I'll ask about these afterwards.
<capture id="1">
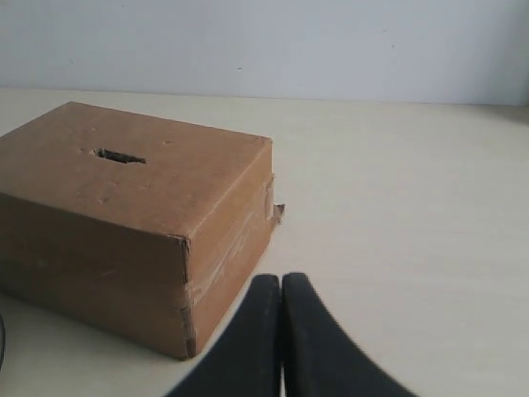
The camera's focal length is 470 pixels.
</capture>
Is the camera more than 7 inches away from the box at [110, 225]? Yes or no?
yes
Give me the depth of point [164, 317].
12 inches
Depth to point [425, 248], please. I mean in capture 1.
17 inches
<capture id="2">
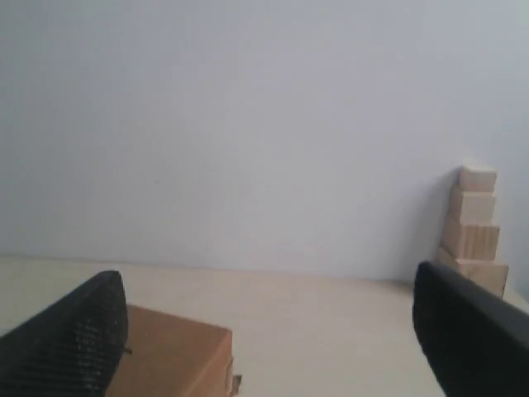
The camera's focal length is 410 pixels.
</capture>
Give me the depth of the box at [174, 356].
15 inches
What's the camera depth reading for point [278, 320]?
24 inches
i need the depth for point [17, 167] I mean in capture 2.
29 inches
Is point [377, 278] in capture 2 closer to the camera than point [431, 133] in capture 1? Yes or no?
no
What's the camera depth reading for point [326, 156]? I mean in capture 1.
22 inches
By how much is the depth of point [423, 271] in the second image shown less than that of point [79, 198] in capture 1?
7 inches
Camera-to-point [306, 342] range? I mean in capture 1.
3 inches
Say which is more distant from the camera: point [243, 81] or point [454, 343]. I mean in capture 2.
point [243, 81]
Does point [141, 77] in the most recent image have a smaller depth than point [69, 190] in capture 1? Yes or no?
no
